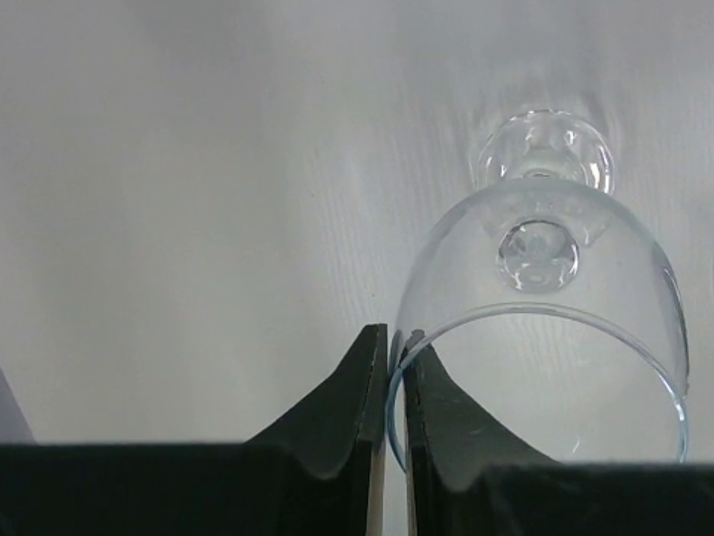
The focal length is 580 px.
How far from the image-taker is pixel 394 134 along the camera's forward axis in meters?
0.323

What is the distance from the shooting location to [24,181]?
0.399 m

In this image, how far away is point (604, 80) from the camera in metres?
0.286

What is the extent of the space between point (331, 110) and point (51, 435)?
36.2 centimetres

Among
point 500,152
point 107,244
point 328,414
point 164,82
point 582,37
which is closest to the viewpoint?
point 328,414

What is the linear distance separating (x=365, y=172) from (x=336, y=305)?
8.8cm

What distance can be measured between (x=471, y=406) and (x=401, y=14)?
10.16 inches

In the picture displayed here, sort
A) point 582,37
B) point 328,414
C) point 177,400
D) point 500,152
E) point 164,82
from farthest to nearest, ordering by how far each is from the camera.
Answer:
point 177,400
point 164,82
point 500,152
point 582,37
point 328,414

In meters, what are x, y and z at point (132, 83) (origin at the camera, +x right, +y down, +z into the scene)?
(-0.134, -0.110, 0.353)

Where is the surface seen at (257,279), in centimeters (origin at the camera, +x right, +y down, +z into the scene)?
(-6.4, 0.8, 37.9)

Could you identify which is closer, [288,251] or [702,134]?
[702,134]

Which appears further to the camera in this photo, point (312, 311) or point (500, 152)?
point (312, 311)

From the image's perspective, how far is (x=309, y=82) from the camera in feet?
1.067

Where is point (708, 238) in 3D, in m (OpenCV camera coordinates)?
(0.189, -0.016, 0.299)

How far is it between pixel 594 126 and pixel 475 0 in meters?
0.089

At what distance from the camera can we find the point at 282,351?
1.292ft

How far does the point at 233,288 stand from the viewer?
0.386m

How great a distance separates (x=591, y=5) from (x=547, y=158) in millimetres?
77

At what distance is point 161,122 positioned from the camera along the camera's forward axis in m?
0.357

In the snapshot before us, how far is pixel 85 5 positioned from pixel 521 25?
24.9 centimetres

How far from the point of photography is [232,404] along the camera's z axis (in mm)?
422

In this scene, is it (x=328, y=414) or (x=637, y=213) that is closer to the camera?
(x=328, y=414)

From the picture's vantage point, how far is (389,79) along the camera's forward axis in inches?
12.34
